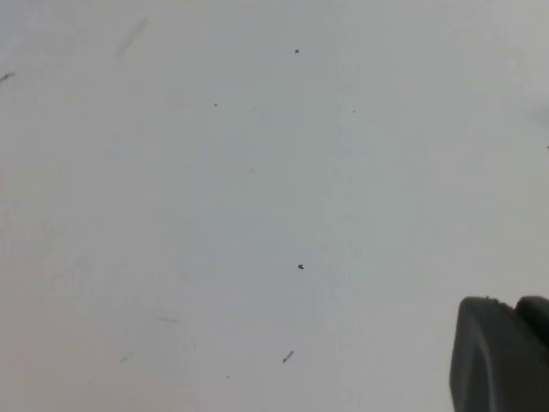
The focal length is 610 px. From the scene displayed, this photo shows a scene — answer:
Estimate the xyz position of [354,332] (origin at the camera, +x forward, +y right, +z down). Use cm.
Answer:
(25.1, 3.3, 5.2)

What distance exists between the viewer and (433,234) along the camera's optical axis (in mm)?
288

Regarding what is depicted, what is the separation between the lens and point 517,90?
36.7 cm

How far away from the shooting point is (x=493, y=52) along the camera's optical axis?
15.55 inches

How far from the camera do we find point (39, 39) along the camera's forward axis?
409 millimetres

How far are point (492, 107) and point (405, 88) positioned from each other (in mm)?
50

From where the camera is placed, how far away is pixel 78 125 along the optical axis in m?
0.349

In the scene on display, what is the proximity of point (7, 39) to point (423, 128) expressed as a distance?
274 mm

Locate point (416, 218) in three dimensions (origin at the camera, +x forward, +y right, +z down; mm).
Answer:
(296, 68, 6)

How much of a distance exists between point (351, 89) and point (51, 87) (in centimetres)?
18.0

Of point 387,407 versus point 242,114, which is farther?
point 242,114

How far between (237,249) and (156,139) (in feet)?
0.304

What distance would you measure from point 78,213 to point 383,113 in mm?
175

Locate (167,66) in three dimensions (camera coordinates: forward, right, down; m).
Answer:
(0.391, -0.067, -0.088)

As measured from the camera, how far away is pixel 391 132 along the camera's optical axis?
1.120ft

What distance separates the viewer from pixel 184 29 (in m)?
0.421

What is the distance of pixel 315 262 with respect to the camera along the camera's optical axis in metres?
0.278

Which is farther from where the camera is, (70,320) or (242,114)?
(242,114)

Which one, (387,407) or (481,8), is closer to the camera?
(387,407)

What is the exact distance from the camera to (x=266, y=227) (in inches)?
11.55

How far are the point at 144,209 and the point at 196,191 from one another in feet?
0.090
